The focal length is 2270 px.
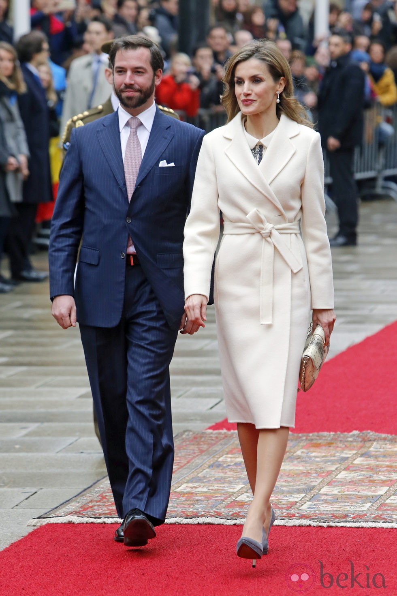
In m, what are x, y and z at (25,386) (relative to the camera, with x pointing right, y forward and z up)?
(-1.10, 14.45, -0.57)

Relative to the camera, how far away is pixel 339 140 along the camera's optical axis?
27.0 meters

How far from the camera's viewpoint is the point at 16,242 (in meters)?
22.1

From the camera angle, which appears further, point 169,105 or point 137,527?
point 169,105

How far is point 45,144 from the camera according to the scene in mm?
22687

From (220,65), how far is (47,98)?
19.8 feet

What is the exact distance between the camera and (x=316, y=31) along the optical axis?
129 ft

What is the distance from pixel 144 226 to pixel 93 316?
0.39 m

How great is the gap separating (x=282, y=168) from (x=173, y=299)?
2.36 feet

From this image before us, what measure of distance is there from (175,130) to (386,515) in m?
1.72

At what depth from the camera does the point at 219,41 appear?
96.1 ft

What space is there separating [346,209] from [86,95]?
5.91 metres

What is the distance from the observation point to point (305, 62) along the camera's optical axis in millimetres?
32469

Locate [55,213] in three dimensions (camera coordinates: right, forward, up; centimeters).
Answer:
(-55, 873, 33)

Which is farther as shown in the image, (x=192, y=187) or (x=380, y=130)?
(x=380, y=130)

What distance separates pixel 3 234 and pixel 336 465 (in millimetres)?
11402

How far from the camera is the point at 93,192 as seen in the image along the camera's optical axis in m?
8.62

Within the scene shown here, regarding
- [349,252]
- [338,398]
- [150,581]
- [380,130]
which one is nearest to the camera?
[150,581]

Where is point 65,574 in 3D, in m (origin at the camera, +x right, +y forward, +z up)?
(-0.46, 7.92, -0.96)

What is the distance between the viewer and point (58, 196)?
8.65 metres

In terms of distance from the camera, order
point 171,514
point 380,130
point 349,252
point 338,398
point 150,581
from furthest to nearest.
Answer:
point 380,130, point 349,252, point 338,398, point 171,514, point 150,581

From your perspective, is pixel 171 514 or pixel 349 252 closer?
pixel 171 514

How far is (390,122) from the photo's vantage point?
37687mm
